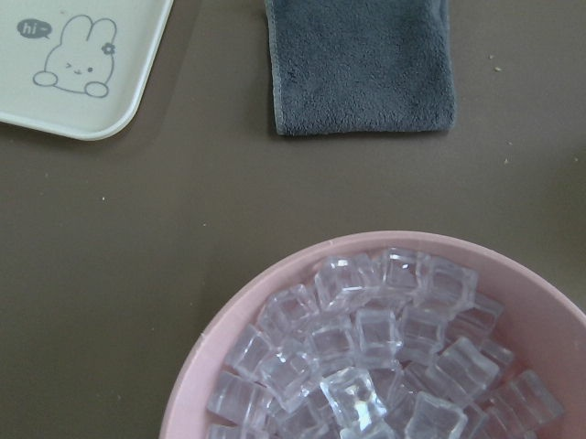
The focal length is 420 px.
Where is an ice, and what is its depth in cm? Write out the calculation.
Location: (239, 400)
Endpoints: (214, 391), (267, 412)
Span in pixels = √((267 - 214)² + (412 - 391)²) = 57 px
Physical span ≈ 2.9 cm
Distance from the camera = focal length × physical span / span in pixels = 420 × 2.9 / 57 = 21.4 cm
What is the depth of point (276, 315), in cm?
21.3
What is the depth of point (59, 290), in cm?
28.9
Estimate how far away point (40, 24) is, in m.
0.324
